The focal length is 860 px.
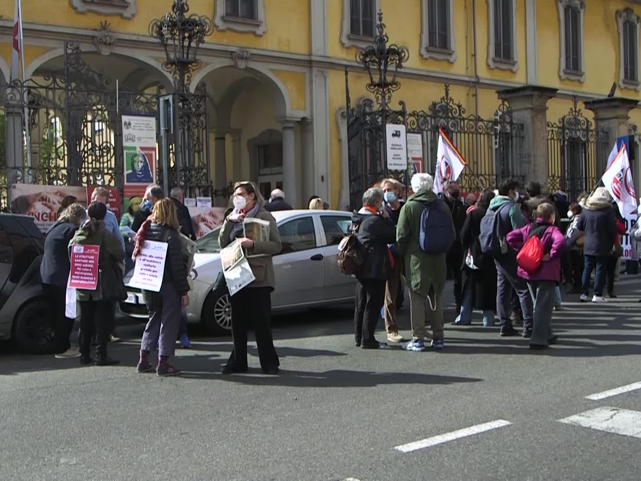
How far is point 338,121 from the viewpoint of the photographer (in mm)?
22434

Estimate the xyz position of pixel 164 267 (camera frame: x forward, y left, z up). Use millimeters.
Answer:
(7812, 1431, -246)

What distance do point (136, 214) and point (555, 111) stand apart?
19.7m

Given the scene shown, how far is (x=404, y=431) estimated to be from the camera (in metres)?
5.92

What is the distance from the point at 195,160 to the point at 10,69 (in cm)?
464

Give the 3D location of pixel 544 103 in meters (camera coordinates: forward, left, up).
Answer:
(21.04, -5.42, 3.33)

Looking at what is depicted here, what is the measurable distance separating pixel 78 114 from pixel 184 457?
974 cm

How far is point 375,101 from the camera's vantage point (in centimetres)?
2316

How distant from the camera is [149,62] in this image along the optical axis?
19.2 metres

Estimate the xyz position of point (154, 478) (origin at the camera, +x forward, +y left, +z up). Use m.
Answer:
(4.94, 0.96, -1.38)

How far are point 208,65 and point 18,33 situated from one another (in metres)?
5.11

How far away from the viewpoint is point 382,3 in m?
23.5

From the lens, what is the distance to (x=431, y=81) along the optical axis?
24.7 m

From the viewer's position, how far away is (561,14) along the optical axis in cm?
2880

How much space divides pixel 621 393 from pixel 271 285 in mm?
3138

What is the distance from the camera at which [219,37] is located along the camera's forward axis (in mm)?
20259

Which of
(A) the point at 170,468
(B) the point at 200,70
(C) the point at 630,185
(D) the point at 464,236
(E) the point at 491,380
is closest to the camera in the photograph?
(A) the point at 170,468

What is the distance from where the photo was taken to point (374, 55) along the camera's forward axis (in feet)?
61.0

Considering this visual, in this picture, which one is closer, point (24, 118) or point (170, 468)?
point (170, 468)

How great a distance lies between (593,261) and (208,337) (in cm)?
681

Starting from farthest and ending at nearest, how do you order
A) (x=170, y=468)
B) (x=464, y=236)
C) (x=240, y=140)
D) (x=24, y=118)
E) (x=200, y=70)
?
(x=240, y=140) → (x=200, y=70) → (x=24, y=118) → (x=464, y=236) → (x=170, y=468)

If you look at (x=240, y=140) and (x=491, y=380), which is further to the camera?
(x=240, y=140)

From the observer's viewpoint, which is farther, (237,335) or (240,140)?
(240,140)
